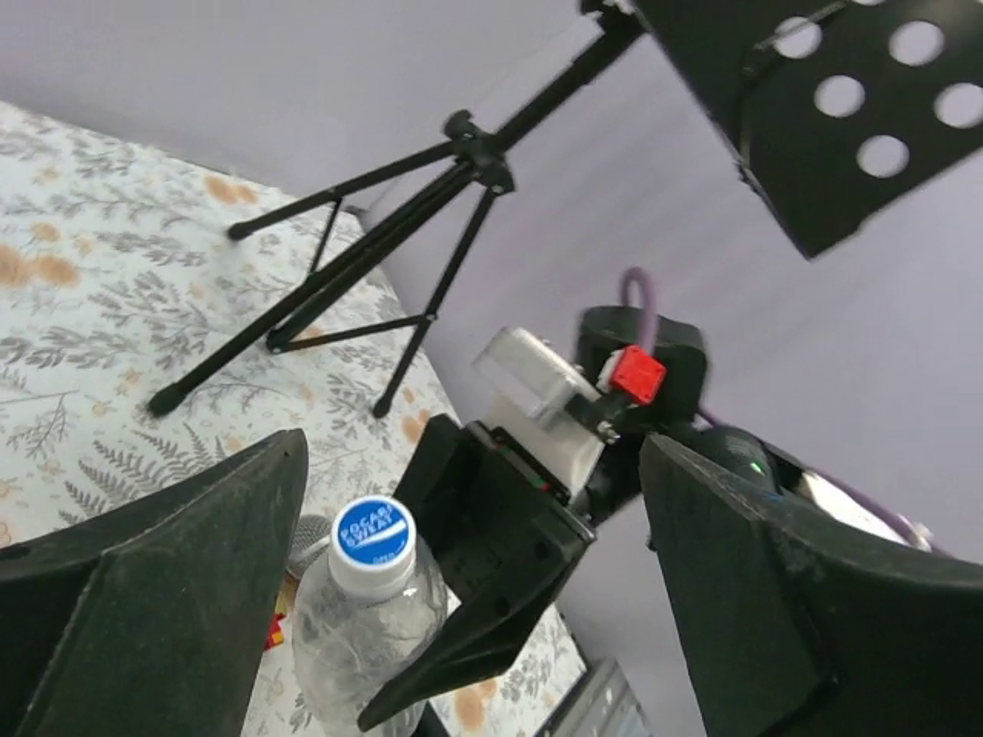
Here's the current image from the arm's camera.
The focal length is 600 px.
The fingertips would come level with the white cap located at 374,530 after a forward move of 6 millimeters.
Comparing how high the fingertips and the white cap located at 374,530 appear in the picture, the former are higher.
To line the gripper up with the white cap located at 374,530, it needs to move 34 millimeters left.
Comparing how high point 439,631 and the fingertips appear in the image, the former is lower.
